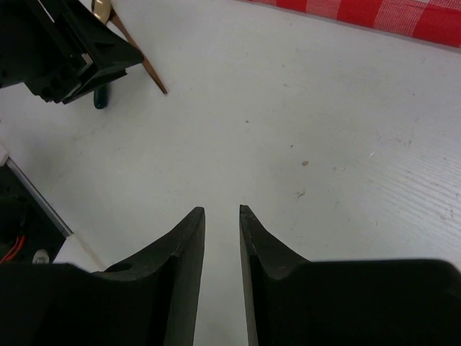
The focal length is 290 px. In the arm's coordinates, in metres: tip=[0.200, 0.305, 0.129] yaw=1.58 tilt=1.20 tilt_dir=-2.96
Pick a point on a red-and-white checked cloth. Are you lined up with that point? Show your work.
Red-and-white checked cloth: pixel (433, 21)
Where the gripper would land if it went straight down: (278, 229)
Offset right in the image: about 0.133 m
Offset up in the image: about 0.144 m
Image right, in the arm's axes = (cos(yaw), sin(yaw)) = (cos(1.58), sin(1.58)) = (-0.009, 1.000)
Image up, in the arm's axes = (-sin(yaw), cos(yaw)) = (-1.000, -0.009)
Move = offset right * image right + offset up * image up = 0.133 * (-0.009, 1.000) + 0.144 * (-1.000, -0.009) = (-0.145, 0.132) m
Goal = tip + move = (0.200, 0.305) + (-0.145, 0.132) = (0.055, 0.437) m
Length of the move = sqrt((-0.145)^2 + 0.132^2) = 0.196 m
Lined up (within 0.02 m)? 0.196 >= 0.02, so no
